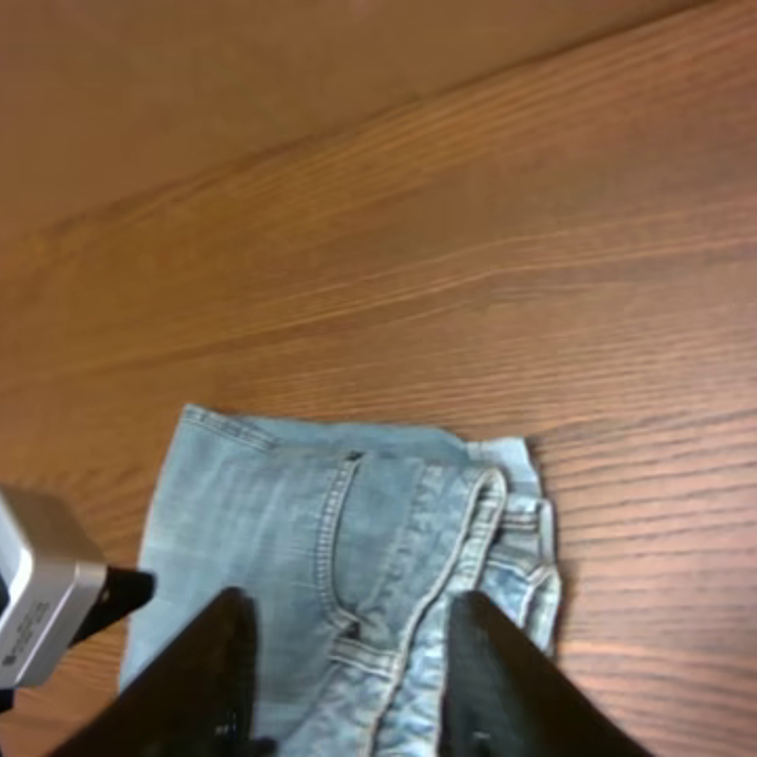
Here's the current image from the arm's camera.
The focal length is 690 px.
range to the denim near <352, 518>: 41.3 cm
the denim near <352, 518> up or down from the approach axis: down
